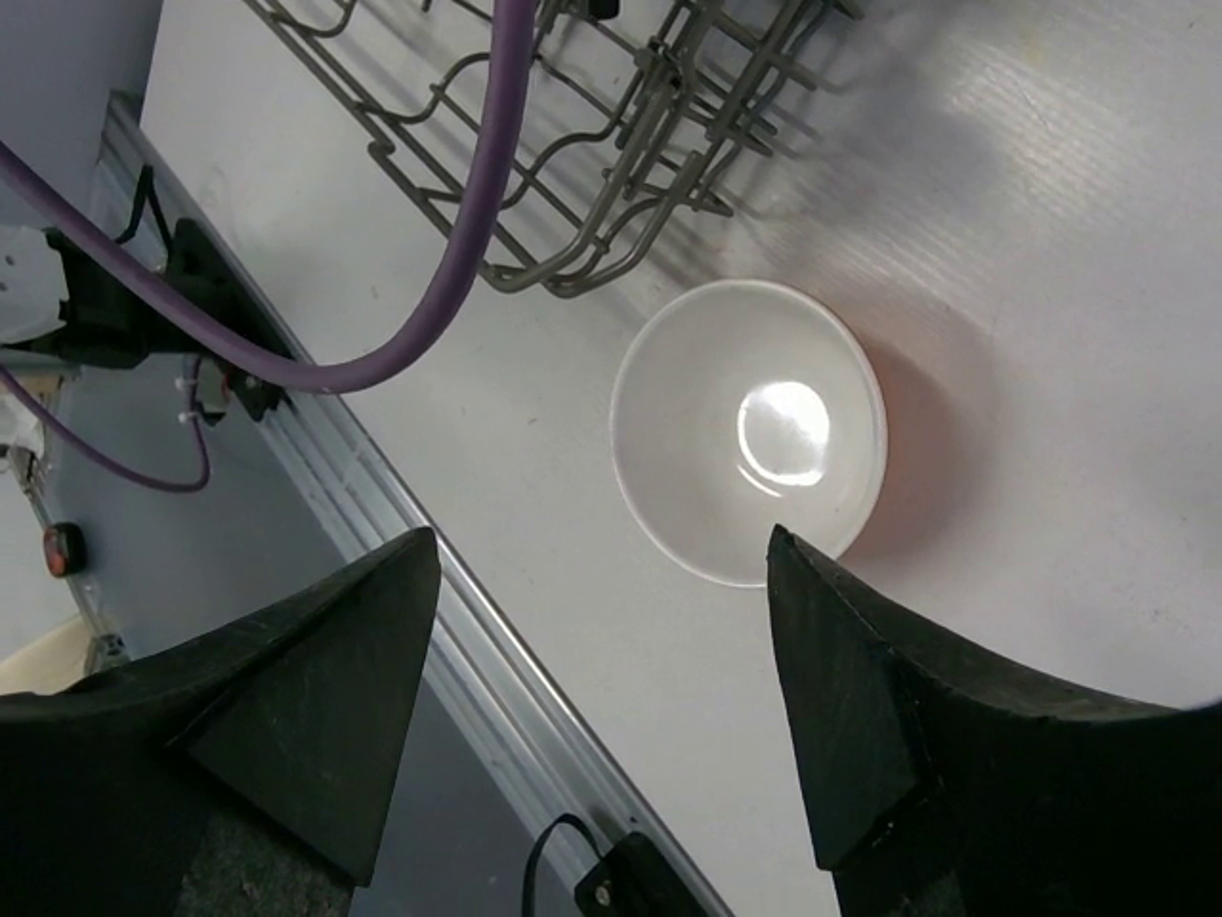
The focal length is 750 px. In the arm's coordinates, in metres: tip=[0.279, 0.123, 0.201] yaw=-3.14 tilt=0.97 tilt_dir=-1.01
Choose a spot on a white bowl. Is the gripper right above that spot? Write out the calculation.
White bowl: at (749, 419)
Where the gripper would land: (909, 462)
Offset right in the picture ≈ -0.071 m
Offset up in the picture ≈ 0.015 m
Picture right, in the arm's axes = (cos(yaw), sin(yaw)) = (cos(-3.14), sin(-3.14)) = (-1.000, -0.002)
Picture up, in the arm's axes = (-sin(yaw), cos(yaw)) = (0.002, -1.000)
Move = offset right × picture right + offset up × picture up = -0.071 × (-1.000, -0.002) + 0.015 × (0.002, -1.000) = (0.071, -0.015) m
New position = tip + move = (0.279, 0.123) + (0.071, -0.015) = (0.350, 0.108) m
Distance to move = √(0.071² + (-0.015)²) = 0.073 m
Lined up (within 0.02 m)? 0.073 ≥ 0.02, so no
